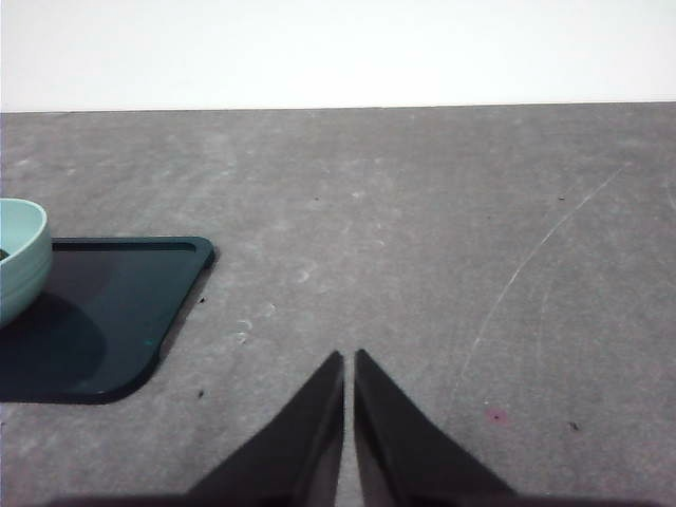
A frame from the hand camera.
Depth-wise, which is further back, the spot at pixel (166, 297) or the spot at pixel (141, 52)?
the spot at pixel (141, 52)

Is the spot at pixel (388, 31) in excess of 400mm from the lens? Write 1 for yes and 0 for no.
1

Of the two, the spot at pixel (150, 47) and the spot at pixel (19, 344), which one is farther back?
the spot at pixel (150, 47)

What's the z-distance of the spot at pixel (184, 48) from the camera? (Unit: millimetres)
about 660mm

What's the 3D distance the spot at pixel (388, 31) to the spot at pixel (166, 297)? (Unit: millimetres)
about 470mm

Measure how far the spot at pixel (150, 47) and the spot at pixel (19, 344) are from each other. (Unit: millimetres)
about 505mm

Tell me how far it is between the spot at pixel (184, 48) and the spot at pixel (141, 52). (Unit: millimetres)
about 64mm

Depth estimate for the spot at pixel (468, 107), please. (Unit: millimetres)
about 667mm

